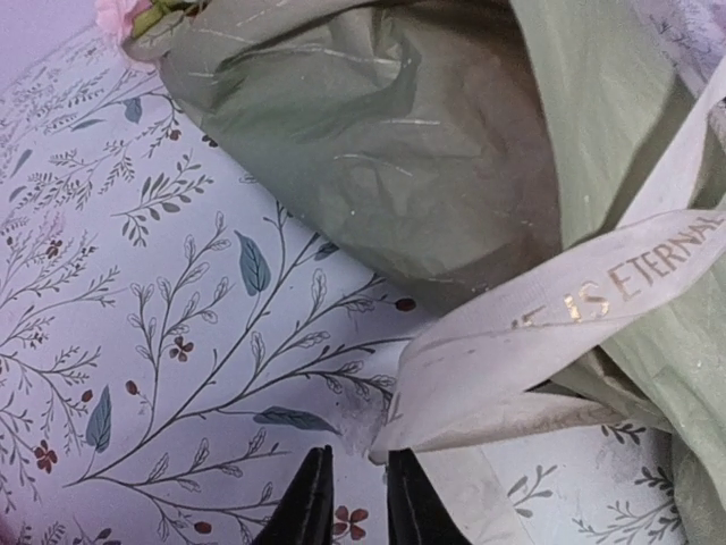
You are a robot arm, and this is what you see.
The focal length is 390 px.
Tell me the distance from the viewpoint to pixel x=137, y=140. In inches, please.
8.6 inches
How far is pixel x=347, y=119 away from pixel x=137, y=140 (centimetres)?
16.4 centimetres
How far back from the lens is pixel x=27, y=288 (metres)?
0.184 metres
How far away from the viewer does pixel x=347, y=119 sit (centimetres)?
14.0 centimetres
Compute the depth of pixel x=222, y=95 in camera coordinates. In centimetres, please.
18.6 centimetres
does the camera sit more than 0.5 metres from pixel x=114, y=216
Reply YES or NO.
NO
